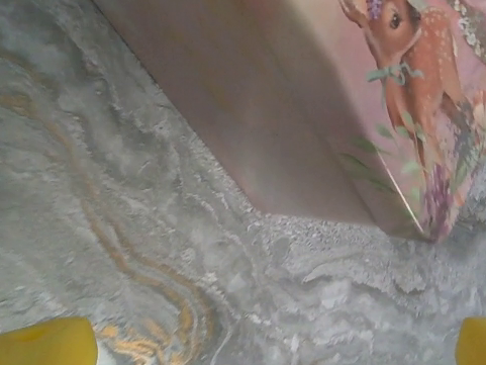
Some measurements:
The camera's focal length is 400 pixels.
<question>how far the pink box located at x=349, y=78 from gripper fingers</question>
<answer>Around 0.07 m to the pink box located at x=349, y=78.</answer>
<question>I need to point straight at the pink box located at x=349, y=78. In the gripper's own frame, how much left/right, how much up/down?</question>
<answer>In the gripper's frame, pointing the fingers straight at the pink box located at x=349, y=78 calls for a shift of 0.02 m right and 0.05 m up.</answer>
